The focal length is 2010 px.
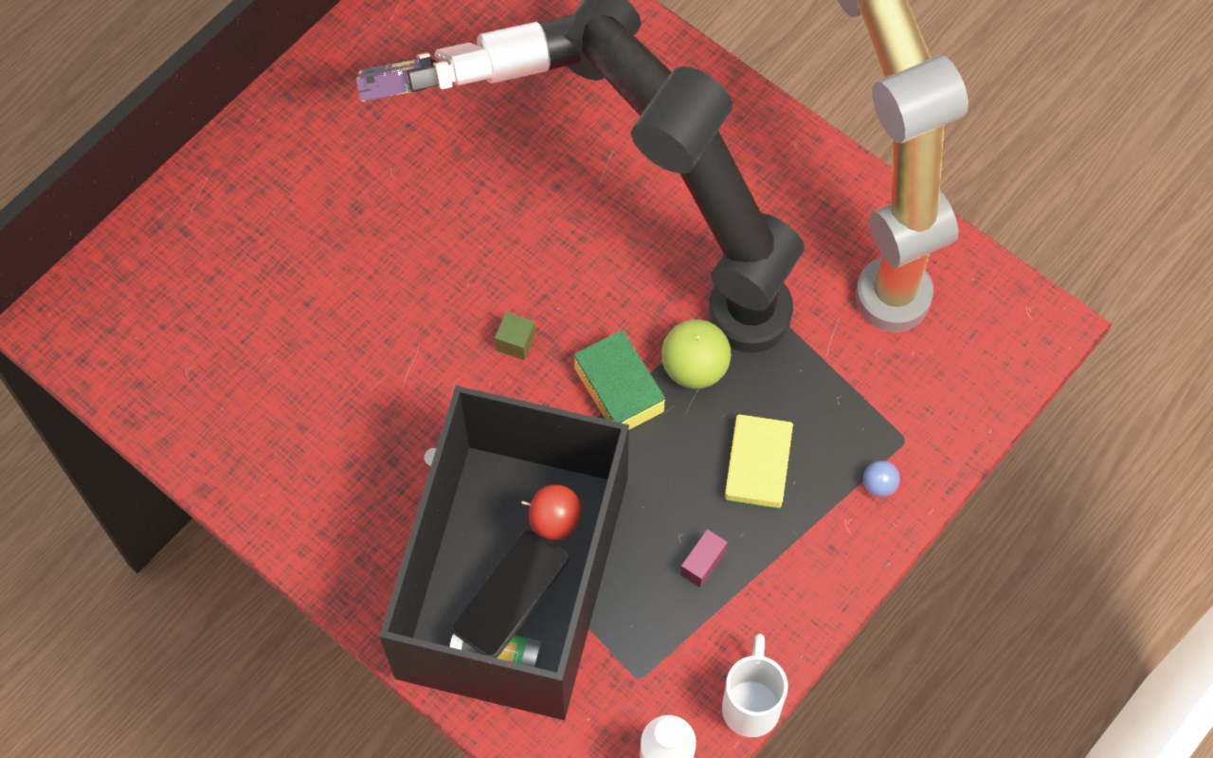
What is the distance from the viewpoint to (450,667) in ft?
7.13

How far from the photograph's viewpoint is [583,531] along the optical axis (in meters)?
2.35

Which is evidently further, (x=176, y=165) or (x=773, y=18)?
(x=773, y=18)

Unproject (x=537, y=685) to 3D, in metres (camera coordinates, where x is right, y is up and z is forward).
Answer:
(-0.074, -0.329, 2.151)

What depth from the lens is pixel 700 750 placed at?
2250 millimetres

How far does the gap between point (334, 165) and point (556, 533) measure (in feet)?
2.01

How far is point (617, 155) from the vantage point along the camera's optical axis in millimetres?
2560

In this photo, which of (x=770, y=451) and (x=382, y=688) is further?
(x=382, y=688)

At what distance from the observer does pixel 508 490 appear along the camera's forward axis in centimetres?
237.3

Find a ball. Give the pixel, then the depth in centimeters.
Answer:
[881,478], 233.7 centimeters

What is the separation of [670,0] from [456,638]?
5.974 feet

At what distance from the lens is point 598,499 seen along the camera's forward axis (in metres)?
2.37

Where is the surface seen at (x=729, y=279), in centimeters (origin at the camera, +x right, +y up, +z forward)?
(14.1, 11.5, 231.2)

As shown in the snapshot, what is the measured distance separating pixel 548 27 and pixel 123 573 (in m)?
1.33

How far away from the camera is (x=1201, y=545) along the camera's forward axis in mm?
3319

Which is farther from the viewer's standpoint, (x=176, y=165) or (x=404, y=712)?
(x=404, y=712)

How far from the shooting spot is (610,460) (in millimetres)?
2317

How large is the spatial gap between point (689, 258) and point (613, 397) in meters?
0.23

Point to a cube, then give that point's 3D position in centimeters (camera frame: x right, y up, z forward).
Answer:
(515,335), at (-11.0, 5.2, 241.6)
